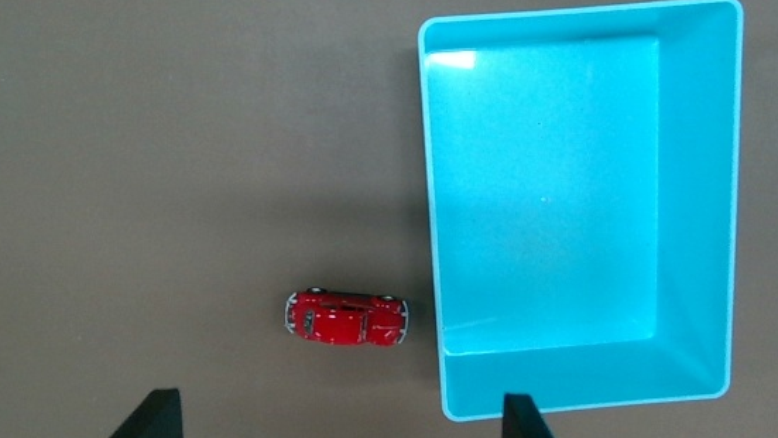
Operator: From the camera's view, does the toy at (321, 315) sit to the right or to the left of the blue box at (582, 125)?
(A) right
(B) left
Robot: B
Operator: Ignoring left and right, is the blue box at (582, 125) up or down from the toy at (321, 315) in the picture?
(A) down
(B) up
Robot: B
Operator: Advancing 20 cm: do the gripper fingertips pass the toy at (321, 315)?
(A) Yes
(B) No
Robot: B
